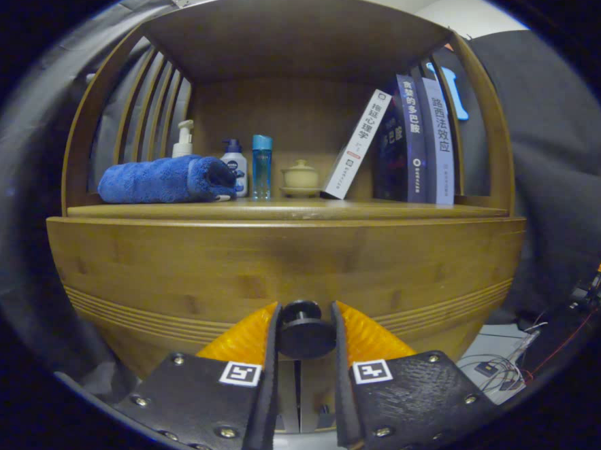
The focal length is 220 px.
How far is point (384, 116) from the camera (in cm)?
38.5
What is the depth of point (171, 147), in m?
0.387
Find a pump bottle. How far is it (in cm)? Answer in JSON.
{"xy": [183, 139], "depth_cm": 37.2}
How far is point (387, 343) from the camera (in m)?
0.090
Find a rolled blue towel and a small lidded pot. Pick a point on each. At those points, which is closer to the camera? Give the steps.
Rolled blue towel: at (164, 180), depth ≈ 20.2 cm
Small lidded pot: at (300, 175), depth ≈ 40.4 cm
Comparison: 20.2 < 40.4
Closer to the camera: rolled blue towel
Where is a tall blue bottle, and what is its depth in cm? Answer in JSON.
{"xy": [261, 165], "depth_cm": 42.2}
